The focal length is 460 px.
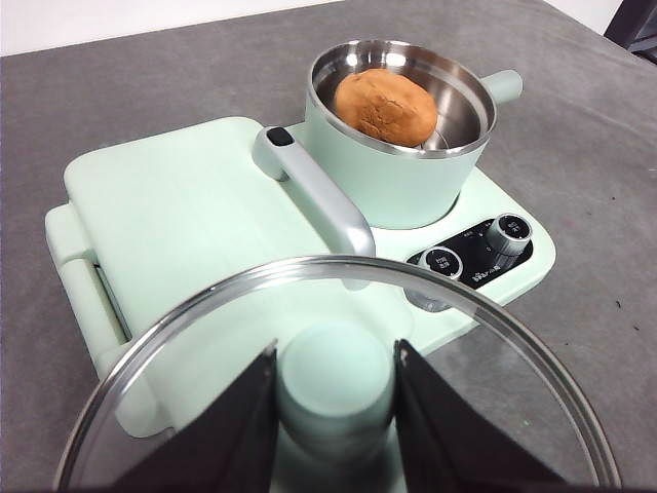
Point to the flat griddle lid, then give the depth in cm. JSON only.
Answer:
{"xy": [165, 200], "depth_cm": 34.1}

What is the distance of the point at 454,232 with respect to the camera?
409mm

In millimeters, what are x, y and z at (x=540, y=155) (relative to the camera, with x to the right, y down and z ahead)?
(260, -116, 596)

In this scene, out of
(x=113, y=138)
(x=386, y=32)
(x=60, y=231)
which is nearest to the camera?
(x=60, y=231)

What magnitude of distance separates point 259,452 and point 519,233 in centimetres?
34.5

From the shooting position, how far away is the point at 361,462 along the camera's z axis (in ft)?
0.375

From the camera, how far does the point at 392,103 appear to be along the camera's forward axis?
0.372 meters

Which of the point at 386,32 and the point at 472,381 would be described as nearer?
the point at 472,381

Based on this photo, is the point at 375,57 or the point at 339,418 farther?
the point at 375,57

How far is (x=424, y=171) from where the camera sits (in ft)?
1.143

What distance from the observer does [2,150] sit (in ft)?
1.530

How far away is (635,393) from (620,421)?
35 mm

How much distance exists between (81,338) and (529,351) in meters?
0.327

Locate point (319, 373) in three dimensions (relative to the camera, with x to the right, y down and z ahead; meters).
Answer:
(-0.004, 0.030, 0.110)

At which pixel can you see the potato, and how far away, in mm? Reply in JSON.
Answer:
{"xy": [385, 106], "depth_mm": 373}

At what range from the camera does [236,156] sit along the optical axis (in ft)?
1.255

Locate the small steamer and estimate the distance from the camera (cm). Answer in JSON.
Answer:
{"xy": [395, 175], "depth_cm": 35.0}

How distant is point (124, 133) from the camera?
0.507 metres

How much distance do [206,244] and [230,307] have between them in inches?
5.63

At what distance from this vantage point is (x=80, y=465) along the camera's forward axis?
13.9 centimetres
